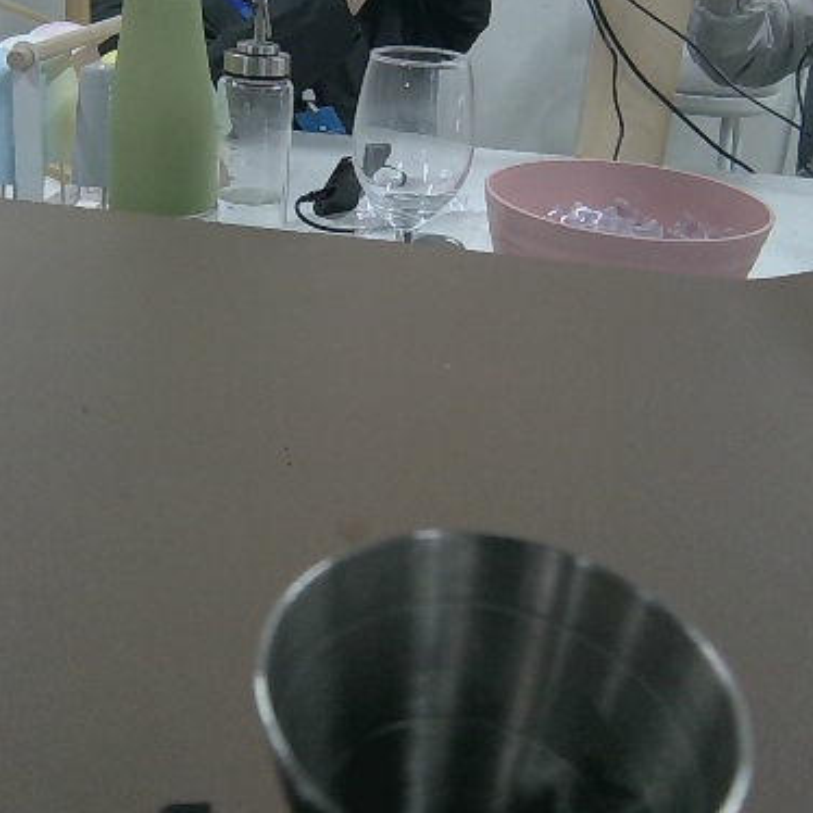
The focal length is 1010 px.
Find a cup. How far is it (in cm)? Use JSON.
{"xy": [444, 670], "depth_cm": 11.9}
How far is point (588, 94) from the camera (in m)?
1.119
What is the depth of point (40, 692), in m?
0.248
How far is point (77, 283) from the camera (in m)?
0.490
